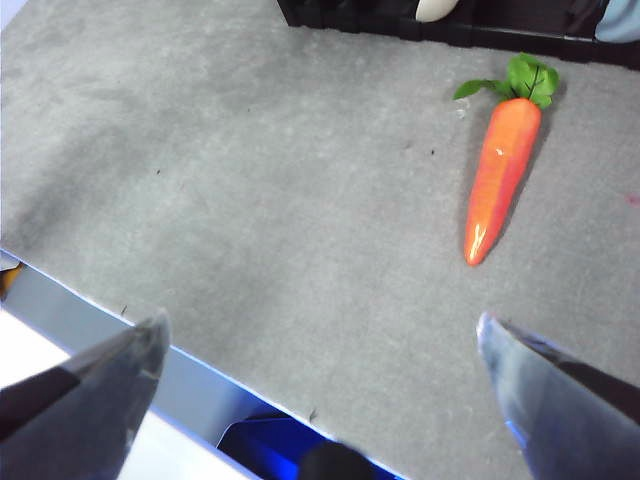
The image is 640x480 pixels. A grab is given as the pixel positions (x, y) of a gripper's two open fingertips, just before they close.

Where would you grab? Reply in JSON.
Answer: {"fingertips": [[462, 181], [528, 197]]}

